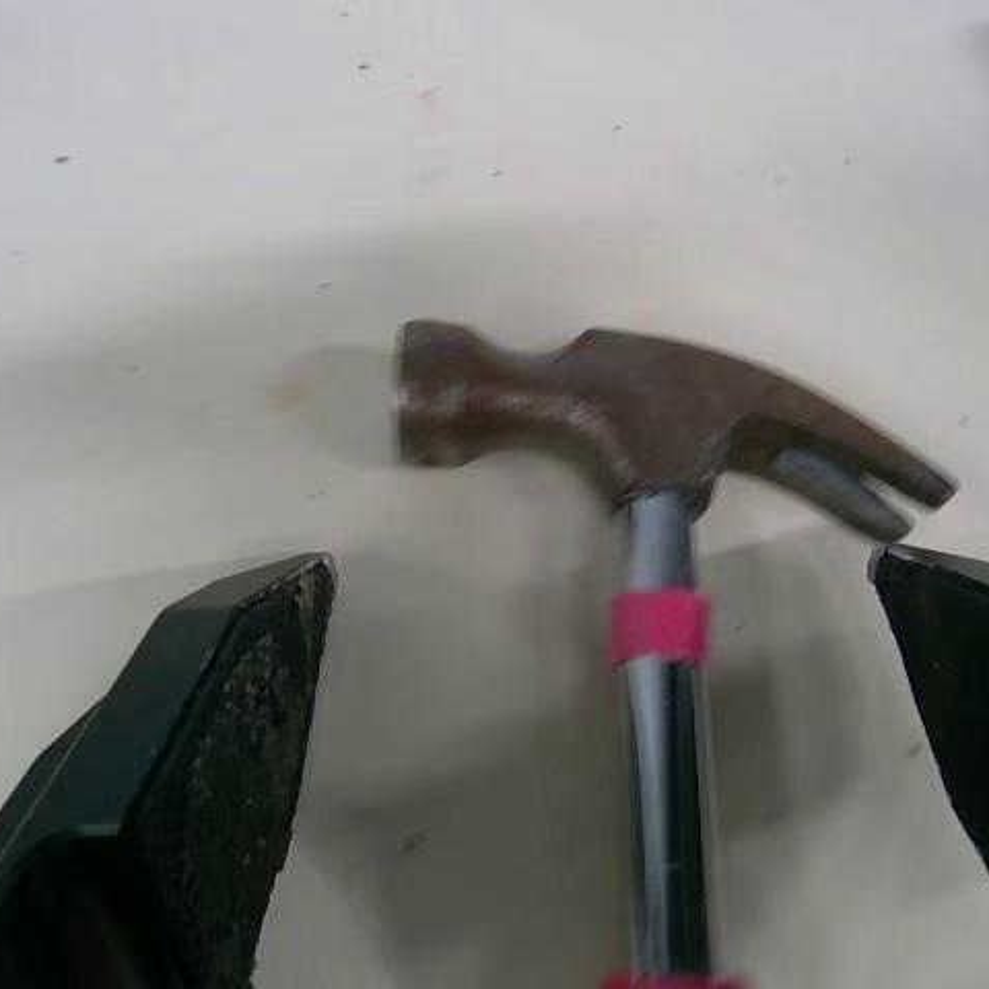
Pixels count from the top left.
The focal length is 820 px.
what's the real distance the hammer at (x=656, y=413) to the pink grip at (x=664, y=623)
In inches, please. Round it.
My estimate is 1in.

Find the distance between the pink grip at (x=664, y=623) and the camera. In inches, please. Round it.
About 4in.

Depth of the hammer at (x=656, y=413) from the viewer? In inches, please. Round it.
4in.

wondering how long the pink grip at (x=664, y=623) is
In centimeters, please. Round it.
It's about 1cm long.

